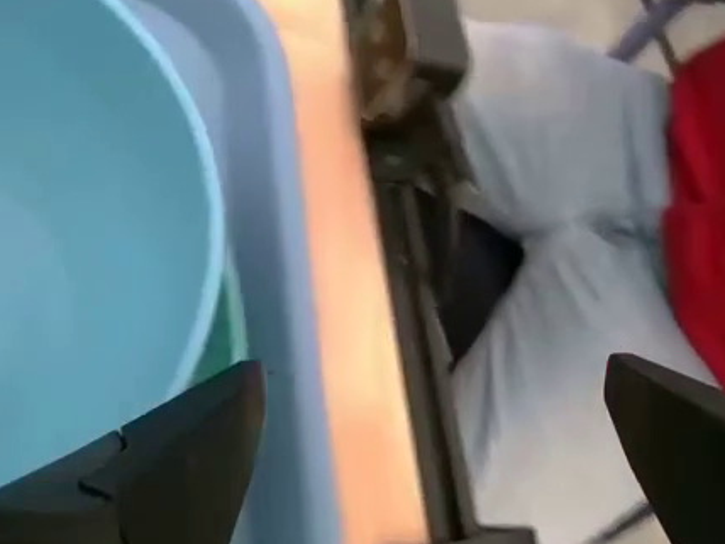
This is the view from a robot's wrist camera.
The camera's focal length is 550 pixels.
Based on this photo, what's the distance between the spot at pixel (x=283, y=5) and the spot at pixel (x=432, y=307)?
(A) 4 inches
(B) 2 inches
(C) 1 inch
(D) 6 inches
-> D
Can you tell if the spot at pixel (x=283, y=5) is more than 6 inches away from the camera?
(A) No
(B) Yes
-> B
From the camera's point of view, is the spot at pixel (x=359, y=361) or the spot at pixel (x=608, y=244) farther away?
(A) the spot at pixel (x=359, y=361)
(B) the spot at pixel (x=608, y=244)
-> B
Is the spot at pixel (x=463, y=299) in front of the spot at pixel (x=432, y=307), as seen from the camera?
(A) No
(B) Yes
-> A
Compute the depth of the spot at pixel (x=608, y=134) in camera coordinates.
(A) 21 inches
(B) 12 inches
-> A
